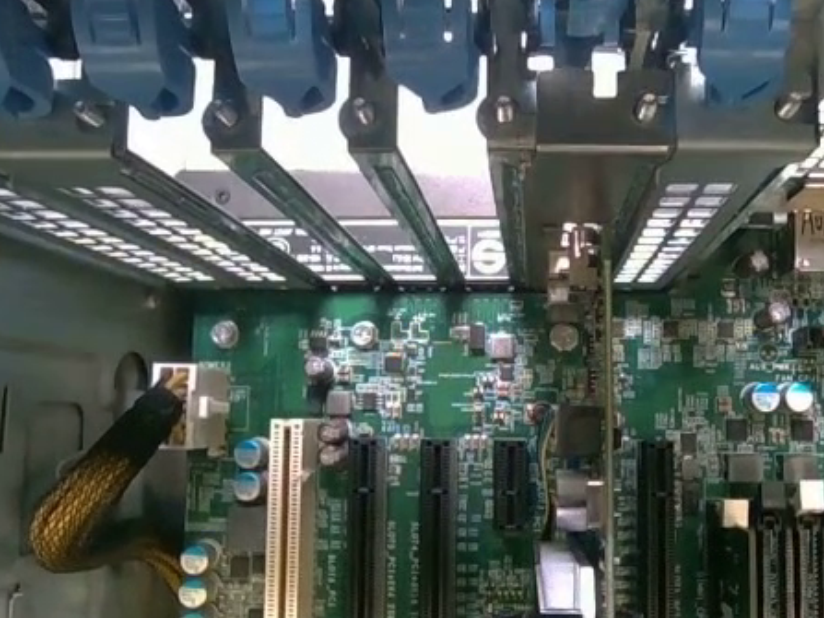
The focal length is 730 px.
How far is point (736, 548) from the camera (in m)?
0.19
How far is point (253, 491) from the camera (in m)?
0.20
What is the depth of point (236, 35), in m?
0.09
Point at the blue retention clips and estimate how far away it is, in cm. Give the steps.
Position in the image: (437, 23)
Opposite edges: (384, 29), (474, 21)
Size in pixels = √((474 − 384)² + (29 − 21)²) = 90 px
Physical size ≈ 1.2 cm
Depth = focal length × physical size ÷ size in pixels = 730 × 1.2 ÷ 90 = 9.7 cm
